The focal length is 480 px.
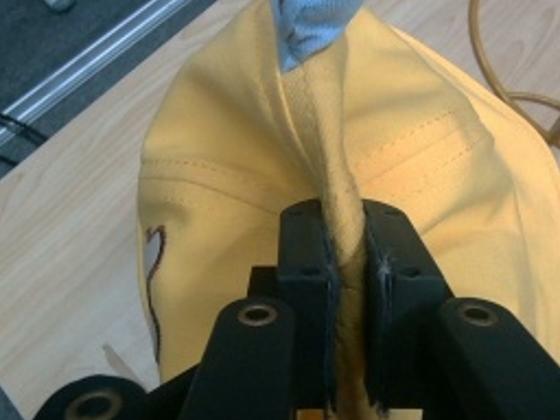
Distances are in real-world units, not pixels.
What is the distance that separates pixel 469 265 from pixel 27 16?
1.514 m

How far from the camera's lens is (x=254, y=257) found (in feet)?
0.442

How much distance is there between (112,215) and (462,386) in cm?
39.9

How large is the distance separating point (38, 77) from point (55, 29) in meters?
0.152

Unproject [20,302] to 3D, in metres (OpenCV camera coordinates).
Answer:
(-0.218, 0.079, 0.404)

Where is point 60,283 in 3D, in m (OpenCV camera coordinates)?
(-0.186, 0.062, 0.406)

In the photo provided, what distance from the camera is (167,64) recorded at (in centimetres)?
47.1

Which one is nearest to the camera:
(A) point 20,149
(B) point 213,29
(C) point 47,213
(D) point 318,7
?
(D) point 318,7

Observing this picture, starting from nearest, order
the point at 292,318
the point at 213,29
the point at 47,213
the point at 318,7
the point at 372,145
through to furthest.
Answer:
1. the point at 292,318
2. the point at 318,7
3. the point at 372,145
4. the point at 47,213
5. the point at 213,29

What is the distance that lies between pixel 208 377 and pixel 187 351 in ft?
0.249

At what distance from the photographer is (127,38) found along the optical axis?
127.0cm

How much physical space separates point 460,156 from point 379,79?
0.034m

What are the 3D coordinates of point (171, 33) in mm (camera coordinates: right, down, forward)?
(-280, -458, 1258)

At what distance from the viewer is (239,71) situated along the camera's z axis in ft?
0.415

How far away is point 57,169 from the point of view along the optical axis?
44.5 centimetres

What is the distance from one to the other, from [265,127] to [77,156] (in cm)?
37.1

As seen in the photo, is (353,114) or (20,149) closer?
(353,114)

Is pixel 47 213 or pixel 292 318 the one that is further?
pixel 47 213

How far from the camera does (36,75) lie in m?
1.260

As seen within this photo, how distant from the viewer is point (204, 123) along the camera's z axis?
0.150 metres

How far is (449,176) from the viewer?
138mm

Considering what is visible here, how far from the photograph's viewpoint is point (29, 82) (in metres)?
1.255

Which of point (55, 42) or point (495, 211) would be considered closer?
point (495, 211)
